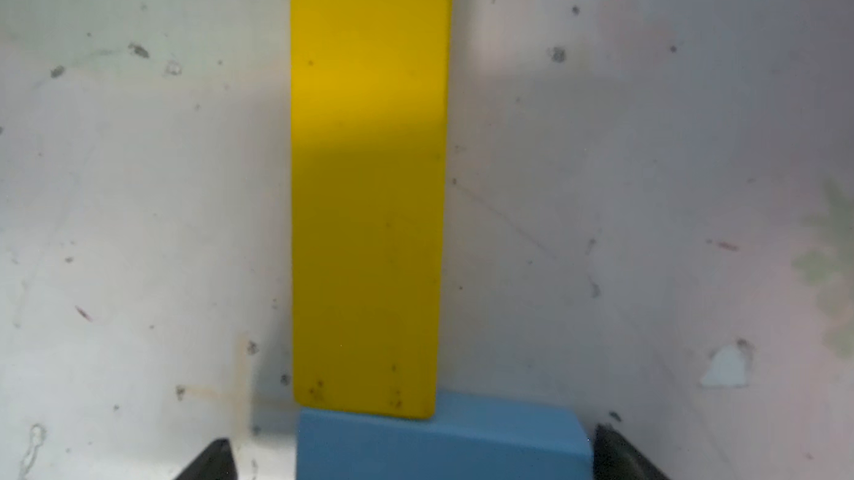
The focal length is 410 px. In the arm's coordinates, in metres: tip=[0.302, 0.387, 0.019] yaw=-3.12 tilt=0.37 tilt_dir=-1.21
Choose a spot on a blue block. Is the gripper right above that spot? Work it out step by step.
Blue block: pixel (441, 478)
Spot straight below the gripper: (402, 448)
Gap right in the picture ≈ 0.009 m
Gap up in the picture ≈ 0.002 m
Picture right, in the arm's axes = (cos(yaw), sin(yaw)) = (cos(-3.12), sin(-3.12)) = (-1.000, -0.022)
Picture up, in the arm's axes = (-sin(yaw), cos(yaw)) = (0.022, -1.000)
Move = gap right * picture right + gap up * picture up = 0.009 * (-1.000, -0.022) + 0.002 * (0.022, -1.000) = (-0.009, -0.002) m
Target = tip + move = (0.302, 0.387) + (-0.009, -0.002) = (0.293, 0.385) m
Distance to move = sqrt((-0.009)^2 + (-0.002)^2) = 0.009 m
Lined up (within 0.02 m)? 0.009 < 0.02, so yes
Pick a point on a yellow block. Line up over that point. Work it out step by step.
Yellow block: pixel (371, 154)
Spot straight below the gripper: (402, 448)
Gap right in the picture ≈ -0.005 m
Gap up in the picture ≈ 0.062 m
Picture right, in the arm's axes = (cos(yaw), sin(yaw)) = (cos(-3.12), sin(-3.12)) = (-1.000, -0.022)
Picture up, in the arm's axes = (-sin(yaw), cos(yaw)) = (0.022, -1.000)
Move = gap right * picture right + gap up * picture up = -0.005 * (-1.000, -0.022) + 0.062 * (0.022, -1.000) = (0.006, -0.062) m
Target = tip + move = (0.302, 0.387) + (0.006, -0.062) = (0.308, 0.325) m
Distance to move = sqrt(0.006^2 + (-0.062)^2) = 0.062 m
Lined up before the move (within 0.02 m)? 0.062 >= 0.02, so no
